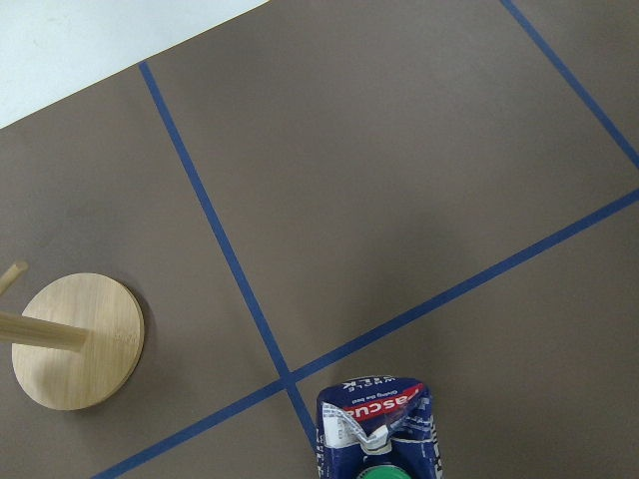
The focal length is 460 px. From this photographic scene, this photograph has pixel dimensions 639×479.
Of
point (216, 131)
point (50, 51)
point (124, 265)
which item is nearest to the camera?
point (124, 265)

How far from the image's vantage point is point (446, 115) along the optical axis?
492 millimetres

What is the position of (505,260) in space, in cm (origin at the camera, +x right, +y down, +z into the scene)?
(17.7, 1.8, 44.2)

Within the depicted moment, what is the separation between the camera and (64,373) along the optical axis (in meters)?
0.437

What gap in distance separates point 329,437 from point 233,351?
23.4 cm

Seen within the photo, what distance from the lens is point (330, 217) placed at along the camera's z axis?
18.53 inches

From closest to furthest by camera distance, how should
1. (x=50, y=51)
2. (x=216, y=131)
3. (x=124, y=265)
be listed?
(x=124, y=265) < (x=216, y=131) < (x=50, y=51)

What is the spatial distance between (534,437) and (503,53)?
1.283ft

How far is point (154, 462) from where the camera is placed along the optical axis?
1.370 ft

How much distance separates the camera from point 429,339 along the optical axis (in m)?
0.427

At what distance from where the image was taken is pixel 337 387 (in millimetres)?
293

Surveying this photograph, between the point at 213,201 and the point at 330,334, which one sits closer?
the point at 330,334

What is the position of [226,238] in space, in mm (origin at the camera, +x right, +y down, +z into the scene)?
(-96, -4, 474)

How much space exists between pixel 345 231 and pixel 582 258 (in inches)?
8.83

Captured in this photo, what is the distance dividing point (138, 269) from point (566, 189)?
17.14 inches

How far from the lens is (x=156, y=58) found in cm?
54.9

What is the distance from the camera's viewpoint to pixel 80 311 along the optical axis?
0.453m

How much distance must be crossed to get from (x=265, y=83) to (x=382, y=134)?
0.484 feet

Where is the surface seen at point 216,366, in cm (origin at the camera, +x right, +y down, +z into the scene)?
(-9.8, 11.7, 43.7)

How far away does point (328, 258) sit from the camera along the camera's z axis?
458mm

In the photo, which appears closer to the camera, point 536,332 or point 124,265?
point 536,332

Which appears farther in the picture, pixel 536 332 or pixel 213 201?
pixel 213 201

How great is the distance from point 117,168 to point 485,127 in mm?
398
